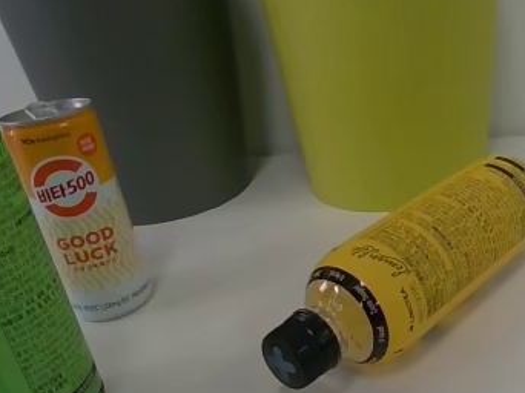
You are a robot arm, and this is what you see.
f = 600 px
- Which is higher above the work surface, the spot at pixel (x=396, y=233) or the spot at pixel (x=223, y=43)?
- The spot at pixel (x=223, y=43) is higher.
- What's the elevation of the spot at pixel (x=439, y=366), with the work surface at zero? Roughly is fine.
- Its height is 0 cm.
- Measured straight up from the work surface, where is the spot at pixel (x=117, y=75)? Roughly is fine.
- It's 13 cm up.
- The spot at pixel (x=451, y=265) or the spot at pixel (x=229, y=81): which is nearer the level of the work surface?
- It's the spot at pixel (x=451, y=265).
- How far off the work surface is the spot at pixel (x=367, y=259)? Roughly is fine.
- Its height is 6 cm.
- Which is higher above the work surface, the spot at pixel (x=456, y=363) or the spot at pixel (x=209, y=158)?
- The spot at pixel (x=209, y=158) is higher.
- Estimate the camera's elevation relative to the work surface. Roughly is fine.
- It's 20 cm up.
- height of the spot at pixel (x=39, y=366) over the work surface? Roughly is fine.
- It's 5 cm up.
